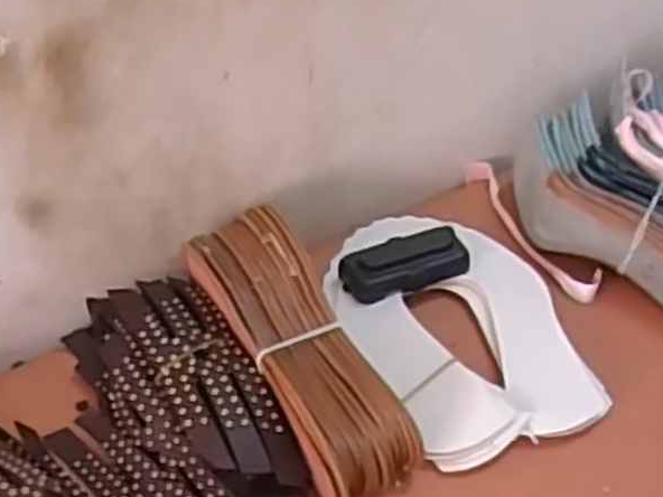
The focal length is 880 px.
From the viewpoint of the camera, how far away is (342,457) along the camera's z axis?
568 millimetres

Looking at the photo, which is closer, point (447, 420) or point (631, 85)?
point (447, 420)

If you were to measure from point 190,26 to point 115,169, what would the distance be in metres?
0.115

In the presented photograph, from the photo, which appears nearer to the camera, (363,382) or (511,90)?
(363,382)

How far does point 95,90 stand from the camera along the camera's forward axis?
60.5 cm

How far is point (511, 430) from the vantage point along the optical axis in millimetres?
626

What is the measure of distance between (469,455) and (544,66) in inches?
16.05

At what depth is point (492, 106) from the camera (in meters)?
0.848

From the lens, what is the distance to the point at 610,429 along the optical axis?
0.637 m

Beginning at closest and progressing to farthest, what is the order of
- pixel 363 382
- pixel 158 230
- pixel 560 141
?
pixel 363 382, pixel 158 230, pixel 560 141

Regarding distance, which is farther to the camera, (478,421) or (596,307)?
(596,307)

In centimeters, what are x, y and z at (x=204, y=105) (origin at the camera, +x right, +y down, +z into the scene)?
(-9.3, -10.3, 66.2)

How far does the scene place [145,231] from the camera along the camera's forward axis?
0.687 meters

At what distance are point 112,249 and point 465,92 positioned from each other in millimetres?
343

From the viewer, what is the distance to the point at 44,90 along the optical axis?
584mm

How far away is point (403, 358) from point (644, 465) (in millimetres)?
189

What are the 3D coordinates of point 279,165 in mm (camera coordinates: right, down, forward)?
(-43, -67, 736)

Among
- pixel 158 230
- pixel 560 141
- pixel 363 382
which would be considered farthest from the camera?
pixel 560 141

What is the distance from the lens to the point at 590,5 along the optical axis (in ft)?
2.786

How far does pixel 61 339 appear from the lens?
0.693 metres

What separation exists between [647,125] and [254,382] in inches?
16.63

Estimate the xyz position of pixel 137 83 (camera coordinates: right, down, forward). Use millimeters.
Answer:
(-133, -111, 619)

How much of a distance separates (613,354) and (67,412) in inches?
16.53
